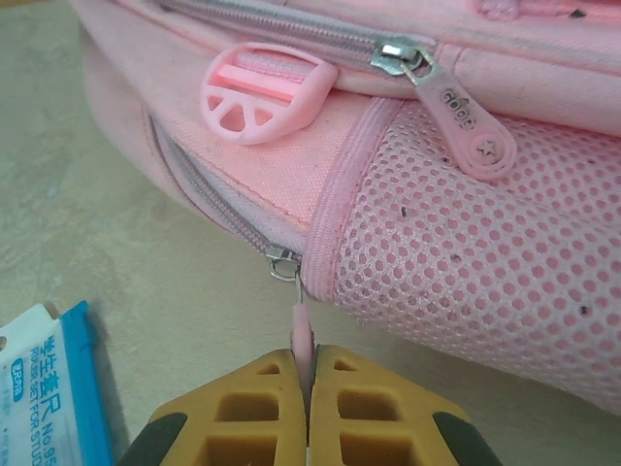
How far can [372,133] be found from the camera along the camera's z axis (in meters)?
0.100

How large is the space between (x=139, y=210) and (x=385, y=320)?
15.3cm

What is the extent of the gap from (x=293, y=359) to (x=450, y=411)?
3.4cm

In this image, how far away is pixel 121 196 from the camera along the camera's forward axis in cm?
20.6

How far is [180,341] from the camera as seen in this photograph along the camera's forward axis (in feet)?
0.511

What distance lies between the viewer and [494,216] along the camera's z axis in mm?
80

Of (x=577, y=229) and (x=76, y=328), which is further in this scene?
(x=76, y=328)

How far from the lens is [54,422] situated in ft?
0.483

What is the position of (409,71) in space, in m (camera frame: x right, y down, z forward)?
(0.026, -0.040, 0.096)

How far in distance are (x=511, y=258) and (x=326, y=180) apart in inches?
1.87

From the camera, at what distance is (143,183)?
0.677ft

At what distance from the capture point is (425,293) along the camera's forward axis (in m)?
0.084

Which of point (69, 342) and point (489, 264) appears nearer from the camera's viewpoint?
point (489, 264)

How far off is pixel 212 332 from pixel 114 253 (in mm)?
72

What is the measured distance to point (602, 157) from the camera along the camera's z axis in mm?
80

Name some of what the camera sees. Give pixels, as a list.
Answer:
- metal slider (283, 262)
- mesh side pocket (484, 262)

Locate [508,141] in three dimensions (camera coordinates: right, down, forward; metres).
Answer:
(0.044, -0.019, 0.083)

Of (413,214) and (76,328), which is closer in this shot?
(413,214)
